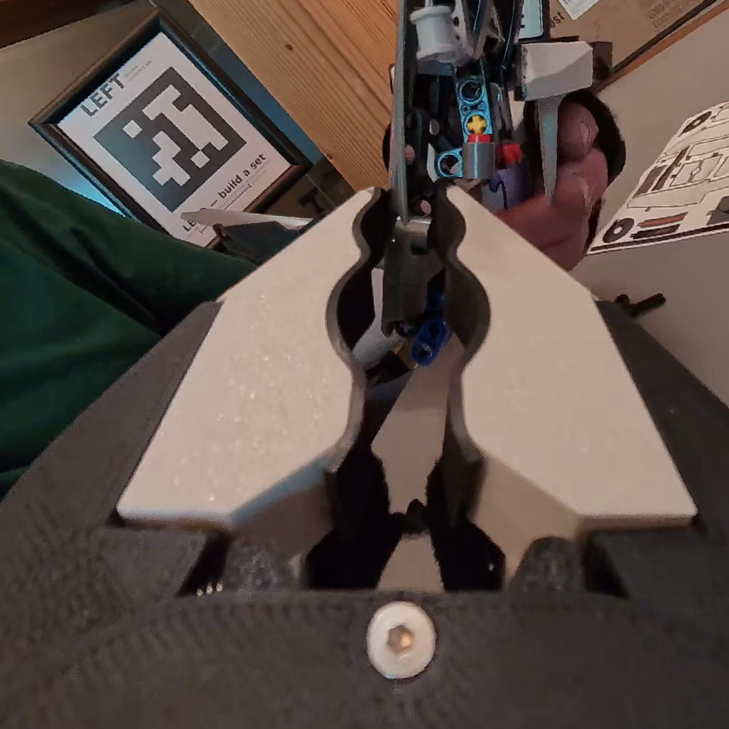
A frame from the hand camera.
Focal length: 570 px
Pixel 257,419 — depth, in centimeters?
I'd estimate 7.8 centimeters.

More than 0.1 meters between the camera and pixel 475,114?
yep

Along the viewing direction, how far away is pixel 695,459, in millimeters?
Somewhere near 70 millimeters.

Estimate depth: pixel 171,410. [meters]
Close to 0.080 meters.

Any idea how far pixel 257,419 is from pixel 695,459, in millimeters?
Approximately 55 millimeters.

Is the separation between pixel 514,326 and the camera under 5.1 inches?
yep

